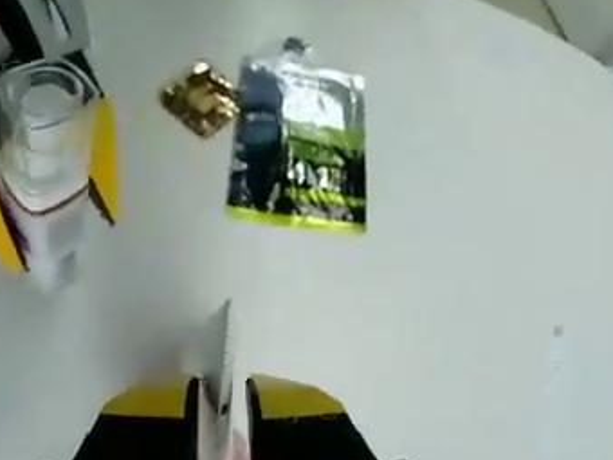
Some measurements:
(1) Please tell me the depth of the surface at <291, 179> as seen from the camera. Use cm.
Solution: 32 cm.
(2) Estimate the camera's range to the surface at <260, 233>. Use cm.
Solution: 30 cm.
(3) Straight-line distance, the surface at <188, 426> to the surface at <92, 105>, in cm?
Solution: 10 cm.
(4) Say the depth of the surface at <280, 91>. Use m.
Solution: 0.33 m.
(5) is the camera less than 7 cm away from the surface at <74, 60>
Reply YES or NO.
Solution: NO.
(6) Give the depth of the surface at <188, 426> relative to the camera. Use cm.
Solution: 8 cm.
